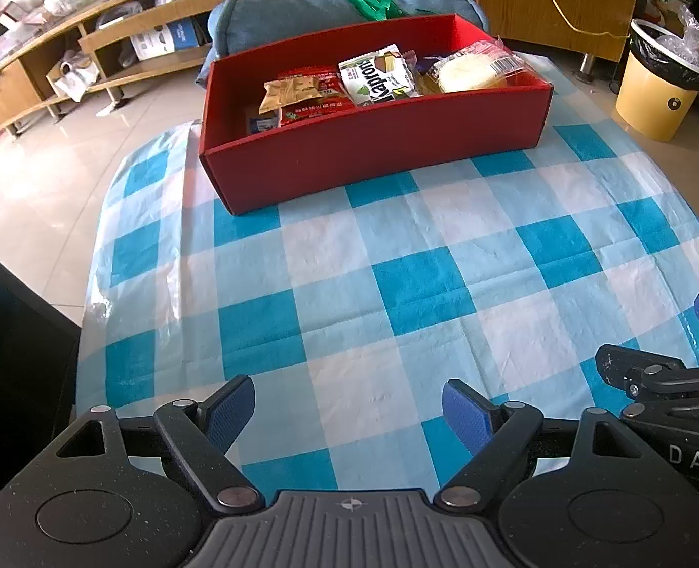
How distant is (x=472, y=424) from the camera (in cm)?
11.4

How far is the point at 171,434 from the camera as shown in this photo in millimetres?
78

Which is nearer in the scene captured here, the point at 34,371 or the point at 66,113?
the point at 34,371

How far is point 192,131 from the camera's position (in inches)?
14.68

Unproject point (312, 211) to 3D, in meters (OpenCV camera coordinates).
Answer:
(-0.029, -0.057, 0.291)

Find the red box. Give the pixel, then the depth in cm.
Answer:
[377,149], 27.6 cm

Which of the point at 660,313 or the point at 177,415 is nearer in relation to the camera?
the point at 177,415

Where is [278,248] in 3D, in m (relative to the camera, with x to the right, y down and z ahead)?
(-0.052, -0.027, 0.276)

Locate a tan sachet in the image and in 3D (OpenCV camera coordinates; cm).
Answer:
(290,91), at (-4.7, -15.5, 27.3)

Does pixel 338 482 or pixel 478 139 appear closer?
pixel 338 482

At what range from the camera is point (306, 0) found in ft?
1.281

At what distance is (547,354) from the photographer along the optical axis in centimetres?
21.6

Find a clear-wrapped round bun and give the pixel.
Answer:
(474,70)

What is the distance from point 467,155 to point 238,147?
0.613 ft

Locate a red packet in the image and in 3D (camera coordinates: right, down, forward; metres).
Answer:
[316, 106], at (-0.026, -0.140, 0.273)

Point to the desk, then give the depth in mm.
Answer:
(403, 280), 251 mm

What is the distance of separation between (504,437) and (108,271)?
1.122 ft

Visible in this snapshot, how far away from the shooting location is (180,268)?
0.279m

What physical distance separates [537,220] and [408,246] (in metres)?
0.107

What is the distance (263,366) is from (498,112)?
261 mm

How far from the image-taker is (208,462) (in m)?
0.068

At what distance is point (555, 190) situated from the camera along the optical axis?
0.916 ft
